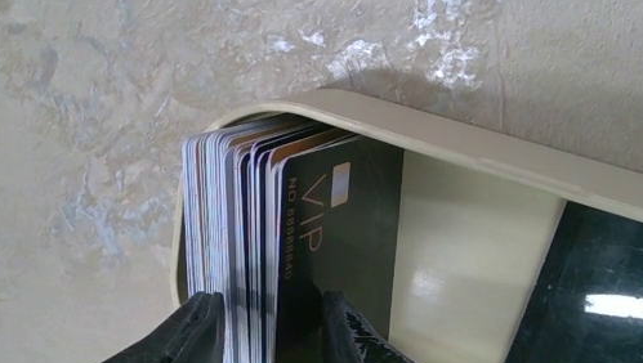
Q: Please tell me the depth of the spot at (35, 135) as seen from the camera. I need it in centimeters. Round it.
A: 25 cm
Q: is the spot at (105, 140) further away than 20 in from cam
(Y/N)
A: N
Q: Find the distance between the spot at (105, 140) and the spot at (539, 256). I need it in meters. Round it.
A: 0.18 m
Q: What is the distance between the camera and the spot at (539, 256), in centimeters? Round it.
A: 17 cm
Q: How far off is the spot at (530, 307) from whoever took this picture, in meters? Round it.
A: 0.17 m
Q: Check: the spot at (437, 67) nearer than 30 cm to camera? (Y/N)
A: Y
